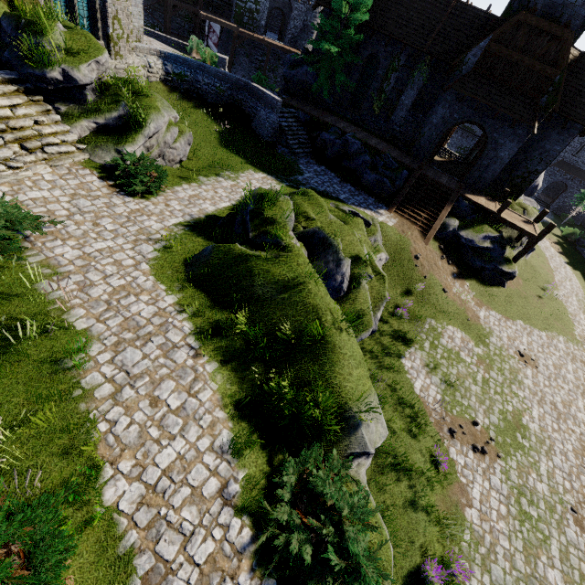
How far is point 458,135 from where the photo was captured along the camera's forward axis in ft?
169

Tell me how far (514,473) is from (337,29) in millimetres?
28765

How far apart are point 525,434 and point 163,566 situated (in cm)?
1441

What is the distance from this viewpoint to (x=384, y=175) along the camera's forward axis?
20125mm

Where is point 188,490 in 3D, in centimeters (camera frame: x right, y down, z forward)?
(-188, 358, 530)

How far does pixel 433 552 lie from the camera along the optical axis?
8.07 meters

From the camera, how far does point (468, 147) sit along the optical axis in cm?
5175

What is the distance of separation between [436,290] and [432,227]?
173 inches

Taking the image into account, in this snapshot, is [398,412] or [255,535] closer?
[255,535]

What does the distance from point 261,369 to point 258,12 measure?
43.1 m

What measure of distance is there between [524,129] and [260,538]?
25.6 meters

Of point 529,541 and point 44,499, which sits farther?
point 529,541

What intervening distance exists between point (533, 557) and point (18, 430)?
46.4ft

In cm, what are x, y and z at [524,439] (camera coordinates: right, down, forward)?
(974, 616, 1229)

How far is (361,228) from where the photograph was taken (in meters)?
15.5

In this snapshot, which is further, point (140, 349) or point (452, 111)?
point (452, 111)

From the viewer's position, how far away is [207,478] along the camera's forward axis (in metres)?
5.50

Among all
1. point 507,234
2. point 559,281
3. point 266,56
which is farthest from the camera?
point 266,56

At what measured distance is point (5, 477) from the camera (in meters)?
4.50

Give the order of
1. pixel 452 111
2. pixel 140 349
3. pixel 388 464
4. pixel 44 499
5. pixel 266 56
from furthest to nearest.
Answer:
1. pixel 266 56
2. pixel 452 111
3. pixel 388 464
4. pixel 140 349
5. pixel 44 499

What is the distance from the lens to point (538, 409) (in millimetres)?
13844

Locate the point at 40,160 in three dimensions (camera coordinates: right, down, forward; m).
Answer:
(-8.27, -4.34, 9.60)

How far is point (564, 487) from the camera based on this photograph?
11266 millimetres
